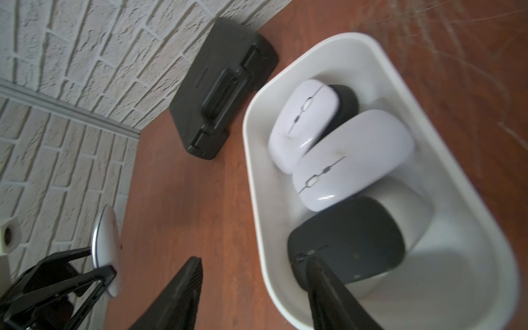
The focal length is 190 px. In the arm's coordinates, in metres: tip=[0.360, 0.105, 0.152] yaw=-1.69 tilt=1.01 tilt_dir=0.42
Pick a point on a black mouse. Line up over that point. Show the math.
Black mouse: at (348, 240)
Going straight down, the gripper lands at: (255, 267)
Gap right in the picture ≈ 0.025 m
Gap up in the picture ≈ 0.011 m
Picture right, in the arm's axes = (cos(yaw), sin(yaw)) = (cos(-1.69), sin(-1.69)) = (-0.119, -0.993)
Picture up, in the arm's axes = (-sin(yaw), cos(yaw)) = (0.993, -0.119)
Move = gap right * picture right + gap up * picture up = 0.025 * (-0.119, -0.993) + 0.011 * (0.993, -0.119) = (0.008, -0.026) m
New position = tip + move = (0.360, 0.105) + (0.008, -0.026) = (0.368, 0.079) m
Distance to move = sqrt(0.008^2 + (-0.026)^2) = 0.027 m
Lined up already (within 0.02 m)? 0.027 >= 0.02, so no
